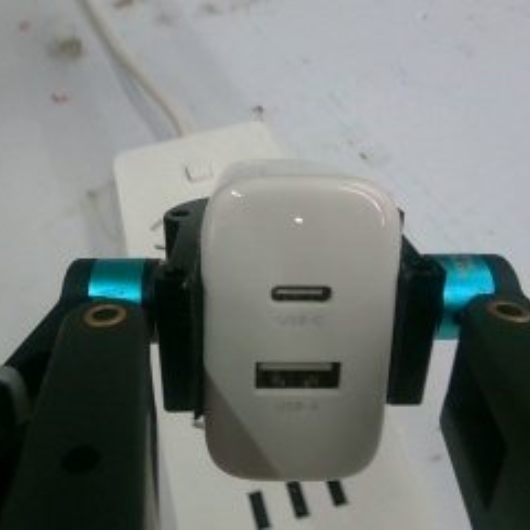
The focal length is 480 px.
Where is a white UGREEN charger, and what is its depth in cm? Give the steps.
Position in the image: (301, 226)
Opposite edges: (205, 317), (392, 324)
Size in pixels = sqrt((392 - 205)**2 + (324 - 317)**2) = 187 px
Actual size ~ 3.2 cm
Distance from the camera = focal length * actual size / size in pixels = 480 * 3.2 / 187 = 8.2 cm
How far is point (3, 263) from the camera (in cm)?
26.4
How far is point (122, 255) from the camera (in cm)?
26.1
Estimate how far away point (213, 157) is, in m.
0.254
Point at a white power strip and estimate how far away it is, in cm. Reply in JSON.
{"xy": [166, 171], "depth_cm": 25.1}
